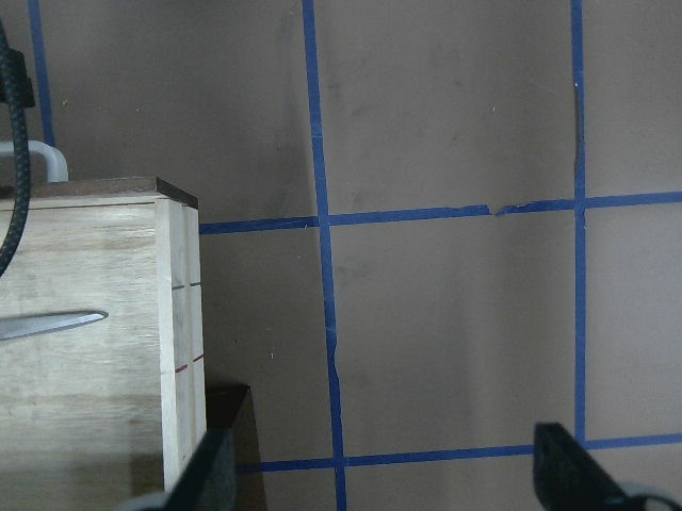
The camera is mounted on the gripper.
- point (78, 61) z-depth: 44.0 cm
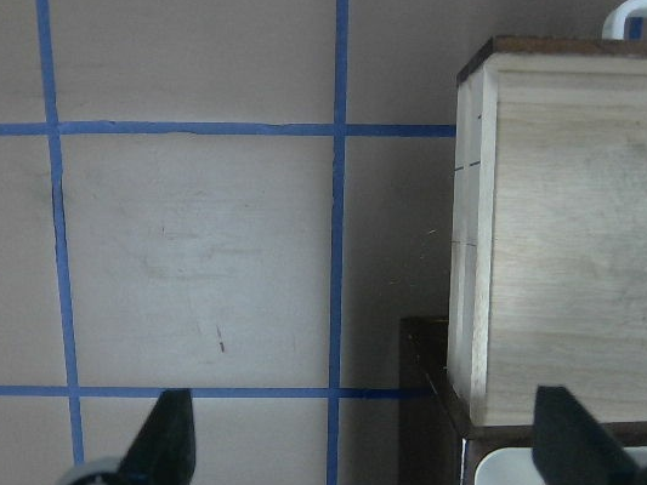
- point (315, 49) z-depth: 46.7 cm
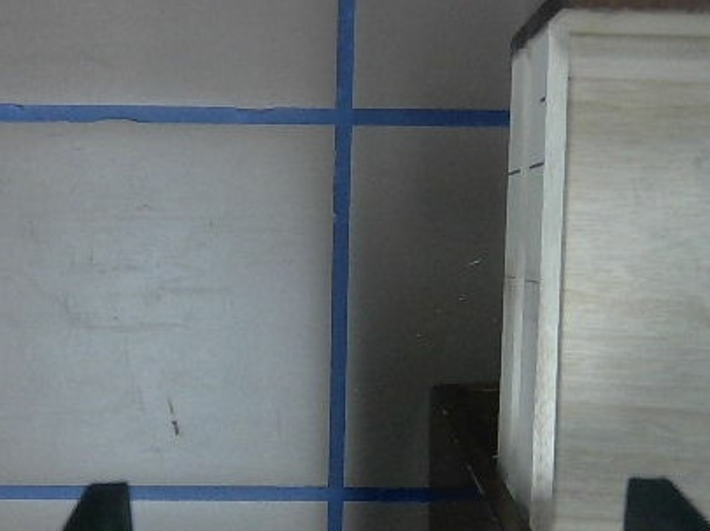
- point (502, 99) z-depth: 48.7 cm
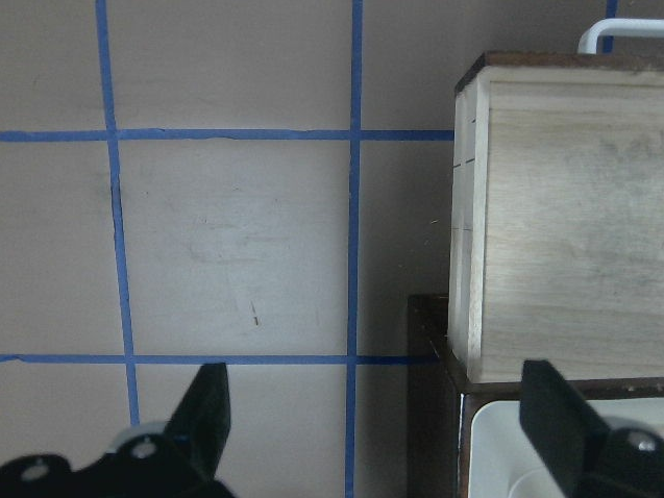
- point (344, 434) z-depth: 54.4 cm
